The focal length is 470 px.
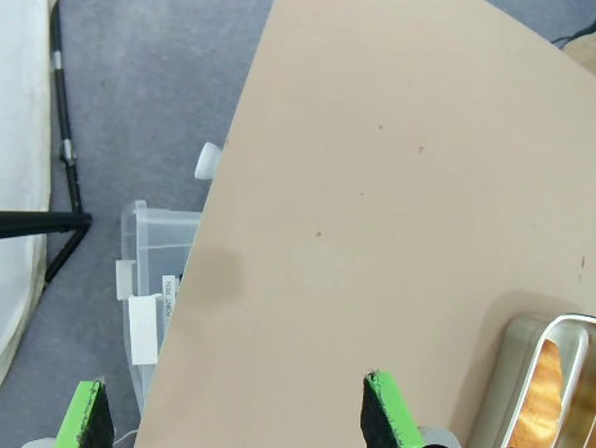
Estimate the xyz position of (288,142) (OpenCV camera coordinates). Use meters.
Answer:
(-0.005, -0.053, 0.299)

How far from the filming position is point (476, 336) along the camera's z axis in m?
0.336

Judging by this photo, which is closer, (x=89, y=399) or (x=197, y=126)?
(x=89, y=399)

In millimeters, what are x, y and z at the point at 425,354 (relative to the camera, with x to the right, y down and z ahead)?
(95, 95, 327)

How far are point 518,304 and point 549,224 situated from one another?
7.1 cm

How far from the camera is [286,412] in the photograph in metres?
0.305

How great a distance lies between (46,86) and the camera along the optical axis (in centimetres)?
102.3

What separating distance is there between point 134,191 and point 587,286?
101.0 cm

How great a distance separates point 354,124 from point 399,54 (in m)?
0.064

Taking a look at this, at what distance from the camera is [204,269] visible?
29.0 centimetres

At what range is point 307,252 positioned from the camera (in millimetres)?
304

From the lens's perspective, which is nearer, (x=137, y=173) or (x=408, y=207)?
(x=408, y=207)

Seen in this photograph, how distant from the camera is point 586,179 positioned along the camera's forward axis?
1.172 feet

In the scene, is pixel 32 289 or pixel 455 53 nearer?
pixel 455 53

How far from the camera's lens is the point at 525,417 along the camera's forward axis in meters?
0.303

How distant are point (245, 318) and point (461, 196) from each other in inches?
6.97

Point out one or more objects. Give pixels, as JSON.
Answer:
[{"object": "clear plastic bin", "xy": [161, 222]}]

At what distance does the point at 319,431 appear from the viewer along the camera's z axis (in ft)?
1.021
